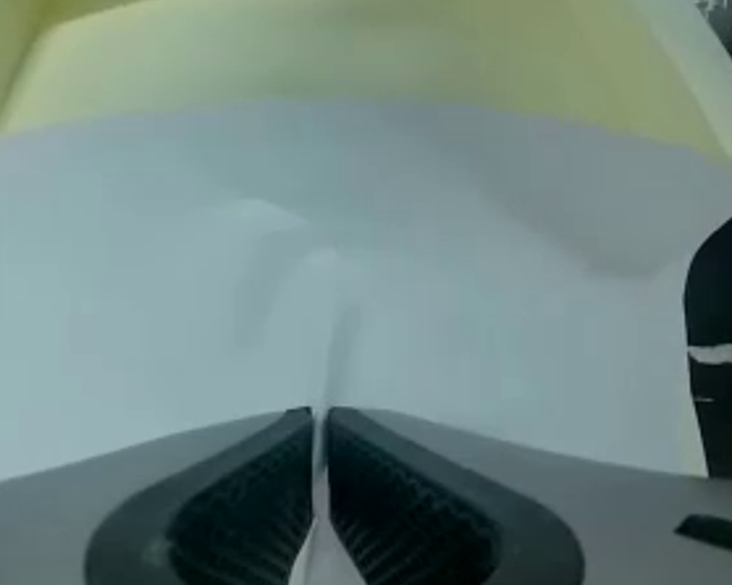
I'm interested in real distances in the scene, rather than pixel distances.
the spot at (24, 98) → the spot at (82, 27) length: 5.8 centimeters
camera range to the spot at (468, 3): 15.9 centimeters
the spot at (234, 43) distance from viewpoint: 16.3 centimeters
distance camera to the spot at (345, 40): 16.0 centimeters
distance from camera to the spot at (397, 74): 15.5 centimeters
the spot at (24, 98) z distance from camera: 15.9 centimeters
the spot at (82, 27) camera range: 17.0 centimeters
the spot at (541, 6) camera range: 15.5 centimeters
